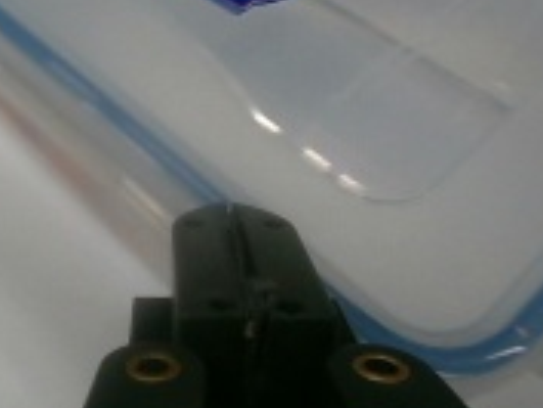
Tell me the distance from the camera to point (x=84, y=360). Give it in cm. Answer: Roughly 16.4 cm.
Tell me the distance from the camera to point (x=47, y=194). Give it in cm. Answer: Roughly 19.2 cm.
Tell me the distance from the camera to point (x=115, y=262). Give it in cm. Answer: Roughly 18.1 cm.
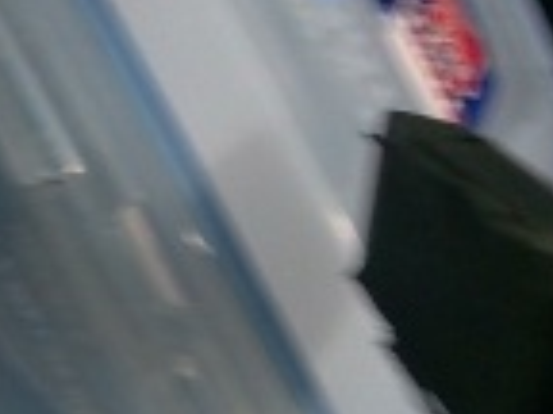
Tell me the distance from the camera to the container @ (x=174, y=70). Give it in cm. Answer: Roughly 7.9 cm.
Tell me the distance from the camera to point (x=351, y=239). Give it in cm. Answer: Roughly 10.1 cm.
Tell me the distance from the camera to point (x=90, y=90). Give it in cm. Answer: Roughly 7.2 cm.
